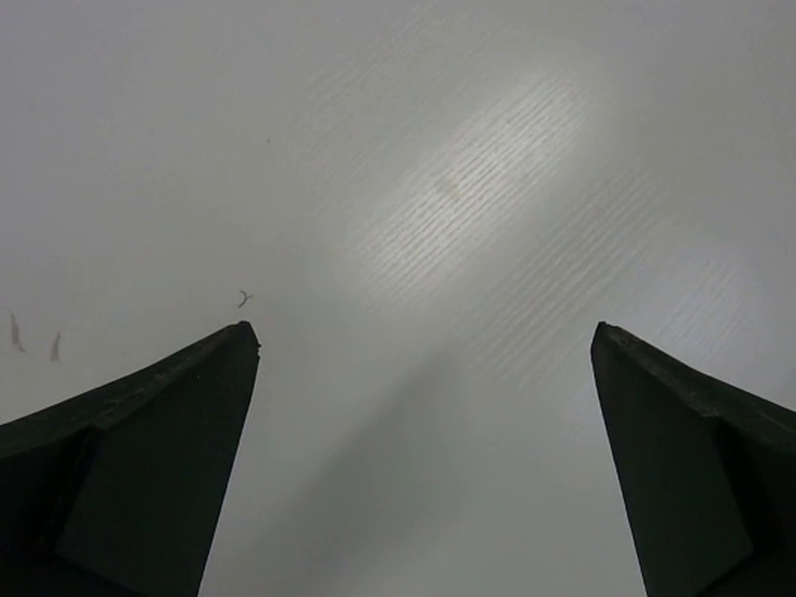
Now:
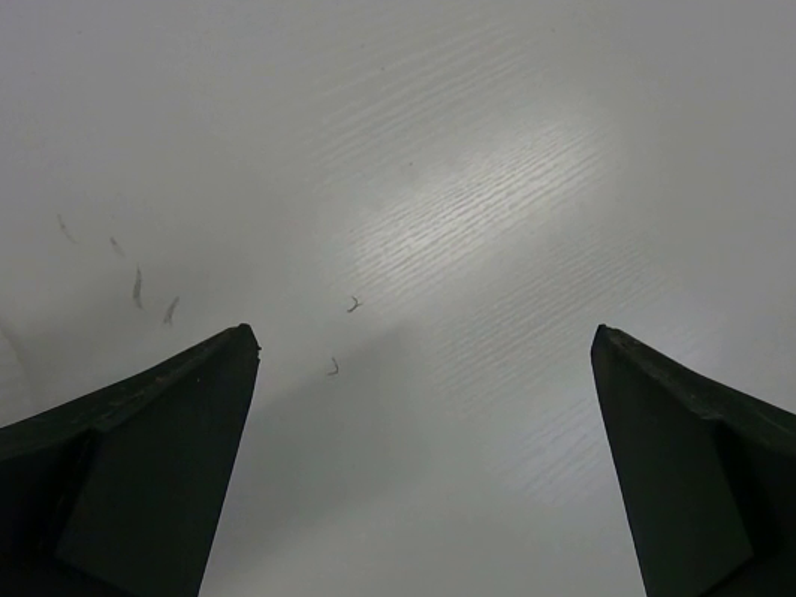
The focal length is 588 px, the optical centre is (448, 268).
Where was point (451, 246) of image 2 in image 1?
[330, 214]
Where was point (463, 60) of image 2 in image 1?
[298, 21]
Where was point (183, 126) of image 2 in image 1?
[21, 161]
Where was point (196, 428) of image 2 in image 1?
on the gripper
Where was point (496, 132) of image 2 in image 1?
[351, 85]
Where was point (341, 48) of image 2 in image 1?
[166, 41]
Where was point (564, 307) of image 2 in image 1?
[470, 248]
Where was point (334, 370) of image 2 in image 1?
hidden
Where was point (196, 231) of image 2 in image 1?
[61, 262]
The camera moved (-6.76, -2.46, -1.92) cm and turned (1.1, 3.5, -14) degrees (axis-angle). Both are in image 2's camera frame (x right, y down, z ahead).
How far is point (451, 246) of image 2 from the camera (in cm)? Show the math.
Same point in image 1: (330, 214)
Lens distortion: small
Corrected for the turn = (330, 214) rotated by (-1.1, -3.5, 14) degrees = (308, 193)
Parallax in x = 308 − 451 = -143 px
Pixels from centre = 308 − 448 = -140 px
Depth = (focal length × move right − pixels from centre × move ahead) / parallax = (588 × (-6.76) − (-140) × (-1.92)) / (-143) = (-3974.88 − 268.8) / (-143) = -4243.68 / (-143) = 29.7 cm
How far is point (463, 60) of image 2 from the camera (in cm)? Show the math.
Same point in image 1: (298, 21)
Lens distortion: small
Corrected for the turn = (298, 21) rotated by (-1.1, -3.5, 14) degrees = (325, -3)
Parallax in x = 325 − 463 = -138 px
Pixels from centre = 325 − 448 = -123 px
Depth = (focal length × move right − pixels from centre × move ahead) / parallax = (588 × (-6.76) − (-123) × (-1.92)) / (-138) = (-3974.88 − 236.16) / (-138) = -4211.04 / (-138) = 30.5 cm
